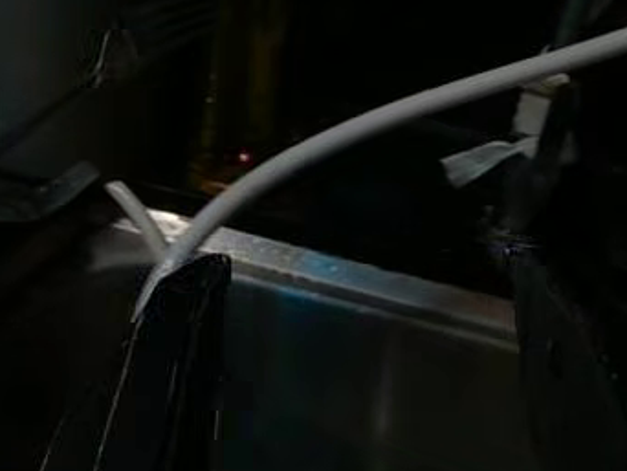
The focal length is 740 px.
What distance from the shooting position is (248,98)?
1.523 feet

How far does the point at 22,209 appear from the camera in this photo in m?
0.394

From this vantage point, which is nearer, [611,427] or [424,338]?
[611,427]

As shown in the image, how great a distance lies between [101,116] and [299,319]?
176 mm

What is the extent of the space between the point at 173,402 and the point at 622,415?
45 mm

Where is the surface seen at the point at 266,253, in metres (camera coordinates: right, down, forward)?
(-0.029, 0.011, 0.472)

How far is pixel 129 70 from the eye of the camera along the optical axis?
17.68 inches

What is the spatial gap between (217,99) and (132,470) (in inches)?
16.31

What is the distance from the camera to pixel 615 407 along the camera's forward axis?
0.253 ft

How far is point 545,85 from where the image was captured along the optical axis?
1.441 ft

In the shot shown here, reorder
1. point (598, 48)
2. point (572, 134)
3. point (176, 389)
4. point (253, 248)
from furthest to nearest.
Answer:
point (253, 248)
point (572, 134)
point (598, 48)
point (176, 389)

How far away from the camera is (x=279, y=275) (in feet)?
1.530

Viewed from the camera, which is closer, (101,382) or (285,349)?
(101,382)

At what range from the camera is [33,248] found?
40.7 cm

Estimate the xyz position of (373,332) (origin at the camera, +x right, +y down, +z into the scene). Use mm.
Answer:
(37, 59, 463)

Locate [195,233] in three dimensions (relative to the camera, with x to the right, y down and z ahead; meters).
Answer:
(-0.051, -0.001, 0.324)

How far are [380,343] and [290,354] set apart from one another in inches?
2.29

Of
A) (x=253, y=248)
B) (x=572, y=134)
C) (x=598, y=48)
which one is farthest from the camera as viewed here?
(x=253, y=248)

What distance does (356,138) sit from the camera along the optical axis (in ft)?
1.127

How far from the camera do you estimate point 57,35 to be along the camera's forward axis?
421 millimetres

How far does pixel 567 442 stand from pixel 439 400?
1.298 ft

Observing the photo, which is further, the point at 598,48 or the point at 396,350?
the point at 396,350

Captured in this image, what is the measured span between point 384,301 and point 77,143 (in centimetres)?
21.3
